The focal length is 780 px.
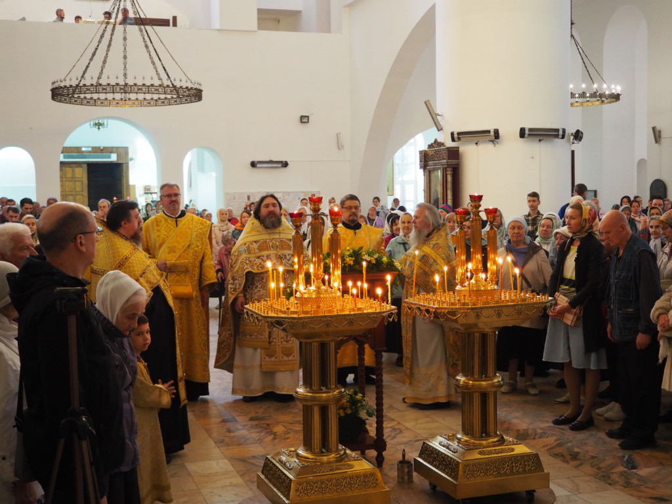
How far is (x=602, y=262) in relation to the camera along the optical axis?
558cm

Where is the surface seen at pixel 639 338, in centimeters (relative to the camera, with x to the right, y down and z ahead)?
(197, 57, 510)

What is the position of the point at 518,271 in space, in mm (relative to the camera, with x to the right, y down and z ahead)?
(1003, 106, 4305)

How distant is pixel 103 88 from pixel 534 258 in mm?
9374

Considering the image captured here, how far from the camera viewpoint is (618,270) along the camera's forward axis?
5293 mm

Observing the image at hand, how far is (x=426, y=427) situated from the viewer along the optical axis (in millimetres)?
5766

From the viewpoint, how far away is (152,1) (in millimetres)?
21562

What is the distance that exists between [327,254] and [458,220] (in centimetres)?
158

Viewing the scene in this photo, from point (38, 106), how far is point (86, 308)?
16.6 metres

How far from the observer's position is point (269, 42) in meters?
19.2

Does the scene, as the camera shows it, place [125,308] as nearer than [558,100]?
Yes

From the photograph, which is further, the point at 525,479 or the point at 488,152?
the point at 488,152

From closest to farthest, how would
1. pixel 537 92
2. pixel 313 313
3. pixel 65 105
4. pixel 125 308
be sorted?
pixel 125 308, pixel 313 313, pixel 537 92, pixel 65 105

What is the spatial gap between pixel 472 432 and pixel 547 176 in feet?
33.2

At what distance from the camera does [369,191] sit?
2017 centimetres

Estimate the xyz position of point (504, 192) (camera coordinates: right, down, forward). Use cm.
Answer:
(295, -104, 1370)

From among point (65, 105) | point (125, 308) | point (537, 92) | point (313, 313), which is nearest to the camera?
point (125, 308)

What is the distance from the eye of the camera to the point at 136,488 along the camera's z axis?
3164 millimetres

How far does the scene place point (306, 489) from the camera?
3900 mm

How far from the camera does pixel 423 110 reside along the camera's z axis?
69.4 feet

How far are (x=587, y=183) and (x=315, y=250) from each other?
18870 mm

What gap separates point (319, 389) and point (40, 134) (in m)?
15.6
